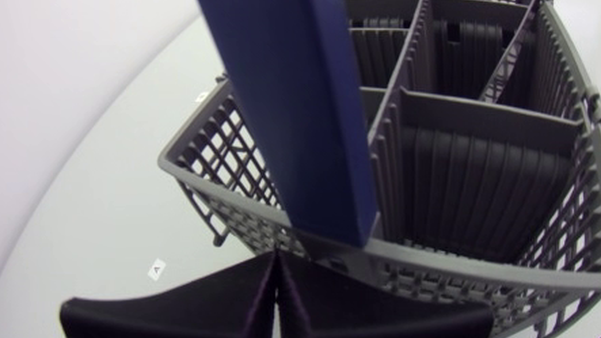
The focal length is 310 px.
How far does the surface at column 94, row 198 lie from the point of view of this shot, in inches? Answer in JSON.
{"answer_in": 13.3}

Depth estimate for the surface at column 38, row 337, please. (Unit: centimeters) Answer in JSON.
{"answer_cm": 22.3}

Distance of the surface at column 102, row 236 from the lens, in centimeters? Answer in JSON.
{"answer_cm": 28.8}

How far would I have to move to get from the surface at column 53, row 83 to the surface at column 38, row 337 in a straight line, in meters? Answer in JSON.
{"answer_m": 0.429}

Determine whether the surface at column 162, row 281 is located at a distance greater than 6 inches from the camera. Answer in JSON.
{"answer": true}

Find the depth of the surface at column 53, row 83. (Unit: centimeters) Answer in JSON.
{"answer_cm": 40.9}

